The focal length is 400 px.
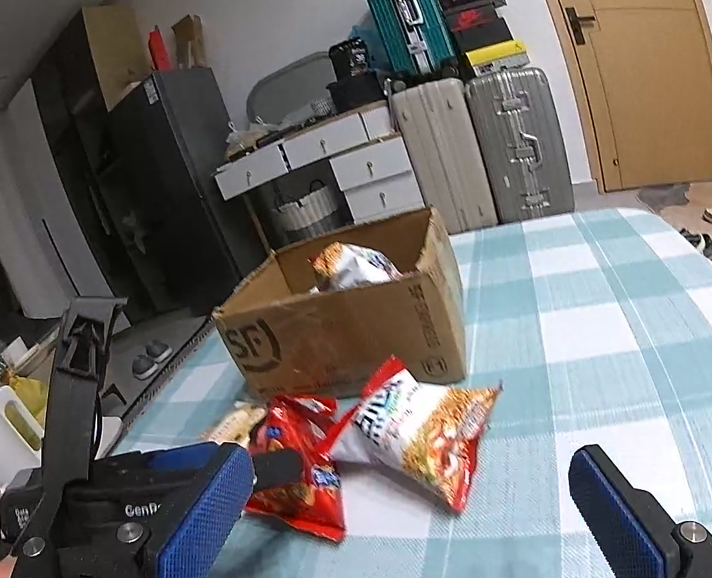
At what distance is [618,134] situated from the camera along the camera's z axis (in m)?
1.865

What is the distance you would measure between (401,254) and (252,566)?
1.181 feet

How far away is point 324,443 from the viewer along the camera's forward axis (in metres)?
0.270

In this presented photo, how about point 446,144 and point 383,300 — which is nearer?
point 383,300

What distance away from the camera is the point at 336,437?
0.267 meters

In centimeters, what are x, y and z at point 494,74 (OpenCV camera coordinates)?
(58.8, -100.4, 154.4)

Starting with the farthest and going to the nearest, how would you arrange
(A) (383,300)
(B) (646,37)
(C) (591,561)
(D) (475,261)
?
(B) (646,37) → (D) (475,261) → (A) (383,300) → (C) (591,561)

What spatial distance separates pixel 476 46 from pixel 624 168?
1.180m

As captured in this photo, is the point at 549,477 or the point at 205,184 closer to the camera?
the point at 549,477

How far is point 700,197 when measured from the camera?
5.055 ft

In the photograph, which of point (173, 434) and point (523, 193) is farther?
point (523, 193)

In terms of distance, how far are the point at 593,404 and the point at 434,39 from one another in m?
1.892

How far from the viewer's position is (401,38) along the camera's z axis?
1.646 meters

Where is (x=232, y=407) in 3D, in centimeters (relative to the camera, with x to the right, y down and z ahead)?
(-14.8, 13.4, 43.6)

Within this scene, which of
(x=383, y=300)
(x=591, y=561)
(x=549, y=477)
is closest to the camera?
(x=591, y=561)

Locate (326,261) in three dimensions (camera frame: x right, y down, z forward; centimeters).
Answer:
(-2.7, -2.5, 36.3)

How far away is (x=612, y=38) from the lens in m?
1.600

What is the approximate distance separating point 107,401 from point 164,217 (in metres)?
1.215

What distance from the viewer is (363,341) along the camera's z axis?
0.333m

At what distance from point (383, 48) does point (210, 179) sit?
4.096ft

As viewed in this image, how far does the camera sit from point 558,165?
1627 millimetres

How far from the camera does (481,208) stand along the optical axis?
186.6cm

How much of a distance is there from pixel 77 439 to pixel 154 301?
10.078 ft
